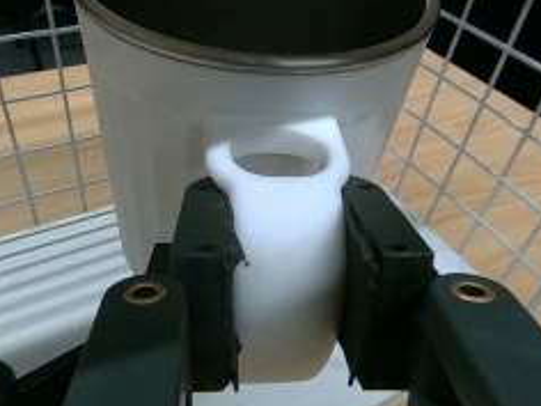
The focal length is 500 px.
camera-nearest of the point at [367, 248] and the point at [8, 143] = the point at [367, 248]
the white mug located at [253, 92] camera range = 9 centimetres
lens-to-point at [287, 198] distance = 9 centimetres
lens-to-point at [179, 306] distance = 7 centimetres
the point at [273, 269] depth value = 8 centimetres
